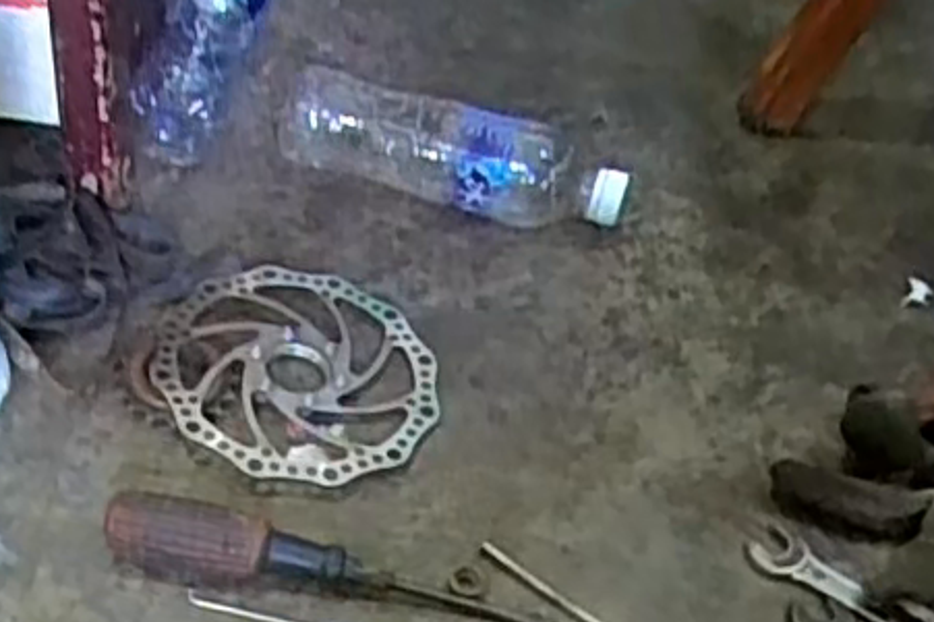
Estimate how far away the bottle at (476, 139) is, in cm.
75.5
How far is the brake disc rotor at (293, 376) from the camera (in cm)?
65.7
